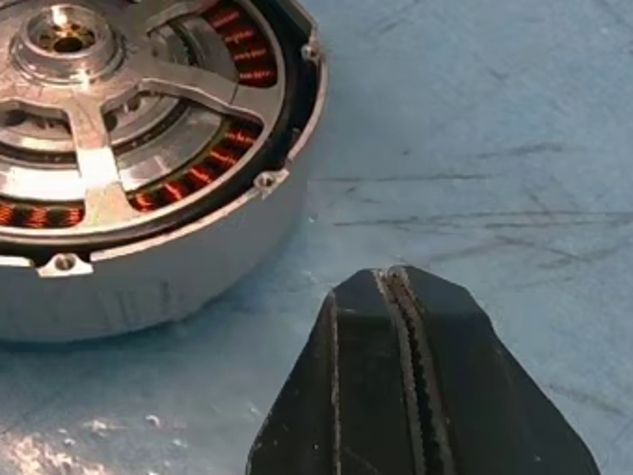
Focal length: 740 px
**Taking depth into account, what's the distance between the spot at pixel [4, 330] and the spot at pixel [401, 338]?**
74 millimetres

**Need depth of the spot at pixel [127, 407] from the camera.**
132 millimetres

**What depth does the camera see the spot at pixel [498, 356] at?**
76 millimetres

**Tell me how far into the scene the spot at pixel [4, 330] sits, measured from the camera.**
121 millimetres

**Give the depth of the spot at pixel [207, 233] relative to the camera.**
120 millimetres

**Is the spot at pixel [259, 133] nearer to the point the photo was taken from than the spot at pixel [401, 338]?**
No

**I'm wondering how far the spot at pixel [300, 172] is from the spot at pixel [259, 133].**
11 millimetres

